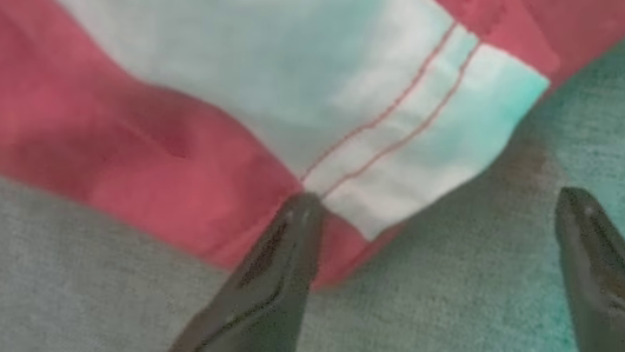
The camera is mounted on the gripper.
point [441, 38] range from camera = 0.084m.
depth at point [18, 208] = 0.173m.
closer to viewer point [45, 272] vs point [188, 5] = Point [188, 5].
Euclidean point [80, 18]–point [186, 155] = 0.029m.
camera-to-point [331, 331] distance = 0.122m.
depth of point [186, 155] = 0.112m.
distance from camera to point [80, 18] = 0.097m.
